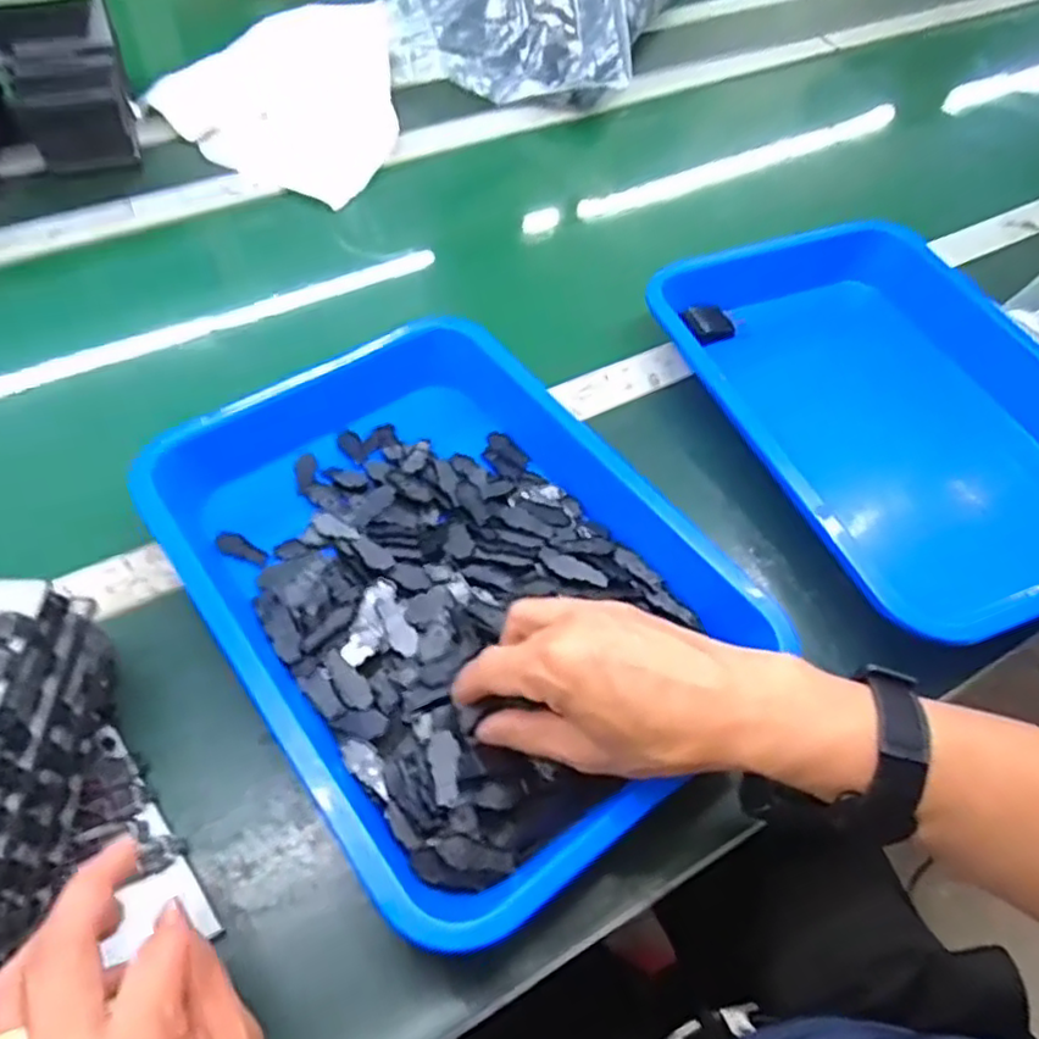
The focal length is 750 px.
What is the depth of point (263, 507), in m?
0.452
